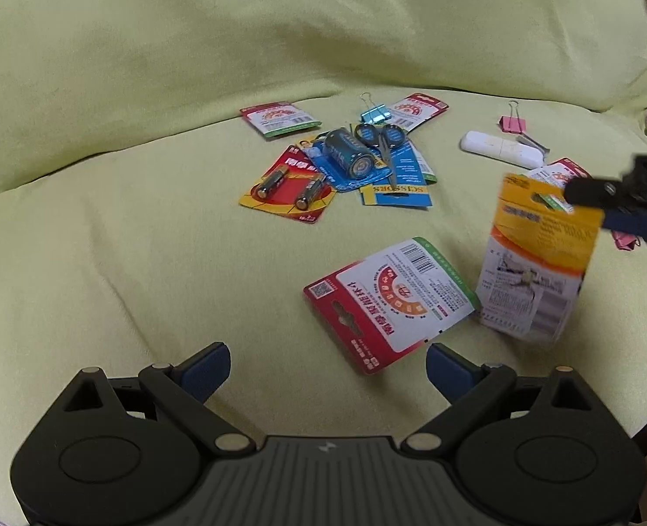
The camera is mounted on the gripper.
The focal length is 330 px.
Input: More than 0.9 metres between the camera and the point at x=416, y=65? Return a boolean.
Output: false
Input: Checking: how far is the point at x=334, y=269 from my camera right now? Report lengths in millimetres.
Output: 258 millimetres
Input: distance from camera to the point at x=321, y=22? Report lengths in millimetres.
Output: 411 millimetres
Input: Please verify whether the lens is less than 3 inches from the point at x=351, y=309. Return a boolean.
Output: false
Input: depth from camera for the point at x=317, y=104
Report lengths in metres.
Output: 0.497 metres
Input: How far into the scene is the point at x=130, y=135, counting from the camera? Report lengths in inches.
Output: 18.1 inches
